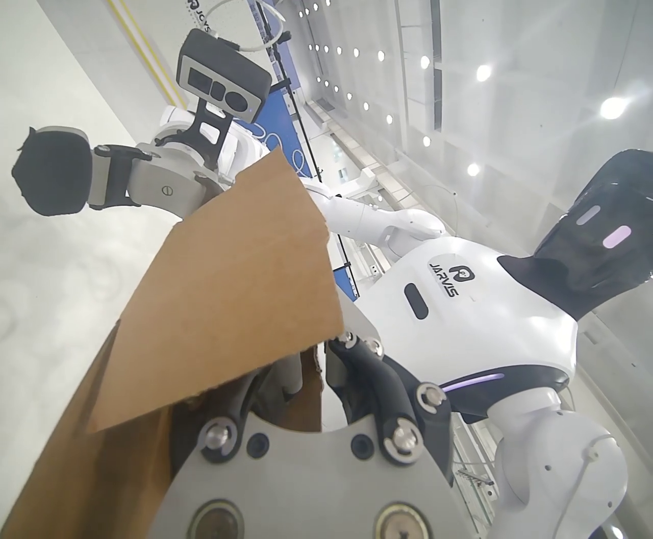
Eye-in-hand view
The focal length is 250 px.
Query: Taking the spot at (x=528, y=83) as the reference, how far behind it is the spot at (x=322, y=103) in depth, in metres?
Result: 4.03 m
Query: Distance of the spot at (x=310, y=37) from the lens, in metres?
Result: 6.18 m
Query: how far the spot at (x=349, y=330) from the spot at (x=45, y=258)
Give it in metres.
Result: 0.40 m
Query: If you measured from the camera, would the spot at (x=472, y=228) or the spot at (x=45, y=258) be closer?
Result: The spot at (x=45, y=258)
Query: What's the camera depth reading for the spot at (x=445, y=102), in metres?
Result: 4.56 m
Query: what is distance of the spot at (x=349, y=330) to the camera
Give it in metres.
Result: 0.09 m
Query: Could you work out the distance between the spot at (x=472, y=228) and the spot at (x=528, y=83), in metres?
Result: 2.62 m
